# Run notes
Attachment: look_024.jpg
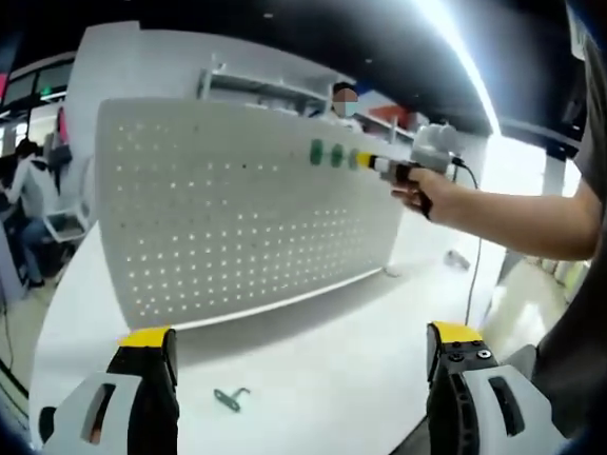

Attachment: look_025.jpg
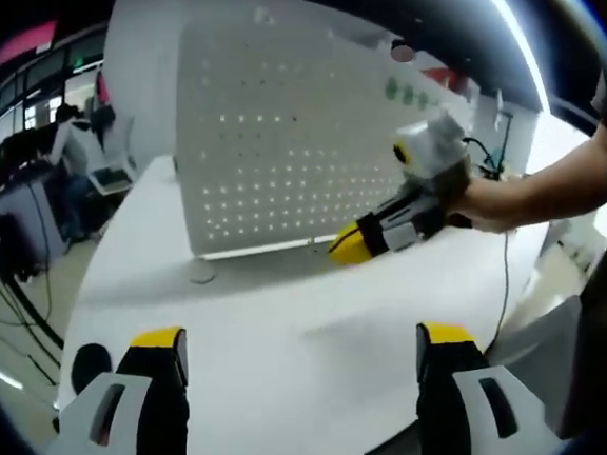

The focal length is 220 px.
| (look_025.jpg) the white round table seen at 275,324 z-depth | 274 millimetres |
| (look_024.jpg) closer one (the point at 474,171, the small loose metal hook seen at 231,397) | The small loose metal hook seen at 231,397 |
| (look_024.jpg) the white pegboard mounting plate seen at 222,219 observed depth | 320 millimetres |
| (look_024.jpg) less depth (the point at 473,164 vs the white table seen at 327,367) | The white table seen at 327,367 |
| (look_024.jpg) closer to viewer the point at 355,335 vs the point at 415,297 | The point at 355,335 |
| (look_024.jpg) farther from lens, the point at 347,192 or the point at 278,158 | The point at 347,192 |
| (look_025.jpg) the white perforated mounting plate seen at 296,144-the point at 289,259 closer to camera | The white perforated mounting plate seen at 296,144 |
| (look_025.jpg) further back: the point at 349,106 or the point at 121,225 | The point at 121,225 |
